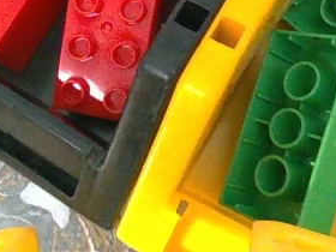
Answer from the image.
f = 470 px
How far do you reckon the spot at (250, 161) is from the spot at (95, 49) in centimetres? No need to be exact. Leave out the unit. 7
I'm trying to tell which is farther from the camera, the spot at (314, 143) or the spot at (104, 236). spot at (104, 236)
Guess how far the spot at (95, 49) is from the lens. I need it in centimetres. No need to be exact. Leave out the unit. 16
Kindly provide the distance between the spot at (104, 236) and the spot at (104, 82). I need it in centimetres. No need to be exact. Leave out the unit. 6
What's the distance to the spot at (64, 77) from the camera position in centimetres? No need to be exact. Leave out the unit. 17
